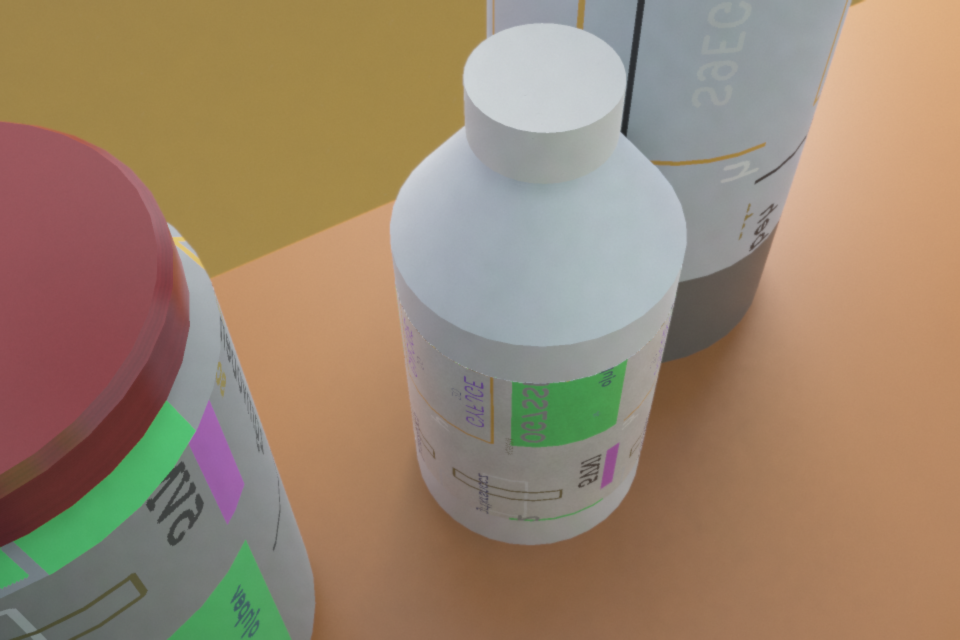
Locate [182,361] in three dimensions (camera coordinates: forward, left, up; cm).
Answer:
(16.9, 4.7, -0.7)

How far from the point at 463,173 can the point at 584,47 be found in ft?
0.109

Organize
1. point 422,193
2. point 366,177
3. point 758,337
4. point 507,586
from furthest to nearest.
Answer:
1. point 366,177
2. point 758,337
3. point 507,586
4. point 422,193

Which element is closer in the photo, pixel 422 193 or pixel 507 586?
pixel 422 193

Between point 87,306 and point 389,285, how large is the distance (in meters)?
0.183

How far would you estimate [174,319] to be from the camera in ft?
0.540

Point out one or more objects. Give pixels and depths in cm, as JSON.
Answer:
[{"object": "bottle", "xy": [535, 290], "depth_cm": 20.7}]

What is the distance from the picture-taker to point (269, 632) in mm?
232

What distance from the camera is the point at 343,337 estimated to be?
12.92 inches

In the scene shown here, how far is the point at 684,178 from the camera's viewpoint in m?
0.255

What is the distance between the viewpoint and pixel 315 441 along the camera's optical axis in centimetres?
30.7

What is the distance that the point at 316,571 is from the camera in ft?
0.929

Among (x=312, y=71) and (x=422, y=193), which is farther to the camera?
(x=312, y=71)

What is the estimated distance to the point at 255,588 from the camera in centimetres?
21.6

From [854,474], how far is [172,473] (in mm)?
204

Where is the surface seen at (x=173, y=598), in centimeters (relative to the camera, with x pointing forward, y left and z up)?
(18.5, 5.4, -4.9)

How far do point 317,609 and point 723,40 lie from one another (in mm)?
173

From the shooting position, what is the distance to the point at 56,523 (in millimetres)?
156
